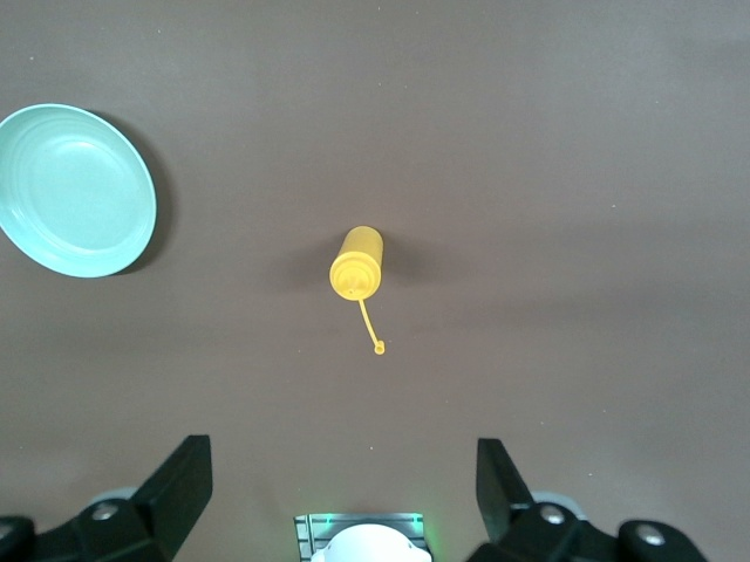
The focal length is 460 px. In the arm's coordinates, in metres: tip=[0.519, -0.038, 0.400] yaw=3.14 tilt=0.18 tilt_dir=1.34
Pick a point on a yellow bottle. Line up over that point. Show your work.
Yellow bottle: pixel (355, 268)
Spot straight below the gripper: (374, 264)
Error right in the picture ≈ -0.017 m
Error up in the picture ≈ -0.002 m
Picture right, in the arm's axes = (cos(yaw), sin(yaw)) = (cos(3.14), sin(3.14)) = (-1.000, 0.002)
Picture up, in the arm's axes = (-sin(yaw), cos(yaw)) = (-0.002, -1.000)
Move = error right × picture right + error up × picture up = -0.017 × (-1.000, 0.002) + (-0.002) × (-0.002, -1.000) = (0.017, 0.002) m
Goal = tip + move = (0.519, -0.038) + (0.017, 0.002) = (0.536, -0.036) m
Distance to move = √(0.017² + 0.002²) = 0.017 m
Lined up to begin with (within 0.02 m)? 0.017 < 0.02, so yes
